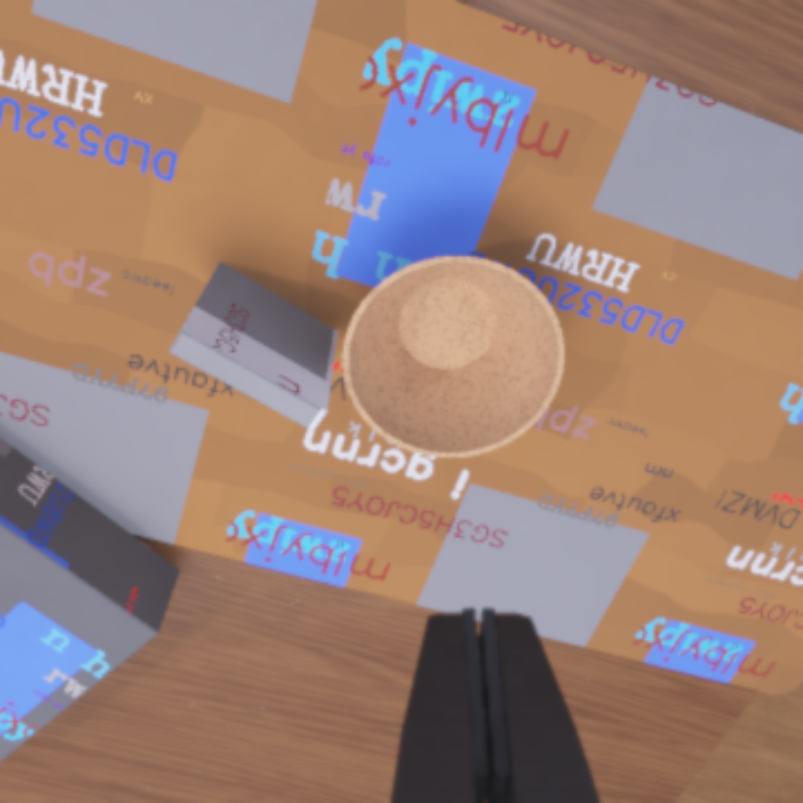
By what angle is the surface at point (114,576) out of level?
90°
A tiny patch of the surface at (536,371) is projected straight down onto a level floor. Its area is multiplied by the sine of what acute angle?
25°
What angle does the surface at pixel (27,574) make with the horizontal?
0°
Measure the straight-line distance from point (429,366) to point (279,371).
8.3cm
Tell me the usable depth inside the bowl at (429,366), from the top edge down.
3.7cm
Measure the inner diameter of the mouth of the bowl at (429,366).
7.9cm
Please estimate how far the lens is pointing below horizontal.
62°
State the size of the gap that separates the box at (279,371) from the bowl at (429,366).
0.4cm
